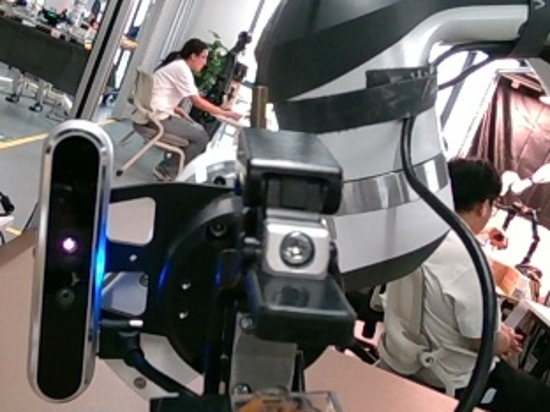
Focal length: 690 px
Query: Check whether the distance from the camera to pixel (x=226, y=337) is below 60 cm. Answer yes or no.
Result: Yes
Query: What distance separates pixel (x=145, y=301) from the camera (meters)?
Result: 0.260 m
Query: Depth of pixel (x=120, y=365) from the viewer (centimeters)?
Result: 27.6 cm
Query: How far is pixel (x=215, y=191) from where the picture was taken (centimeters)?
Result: 26.9 cm
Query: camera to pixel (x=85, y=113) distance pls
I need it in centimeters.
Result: 131.6 cm
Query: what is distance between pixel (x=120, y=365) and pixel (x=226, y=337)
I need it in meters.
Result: 0.075 m
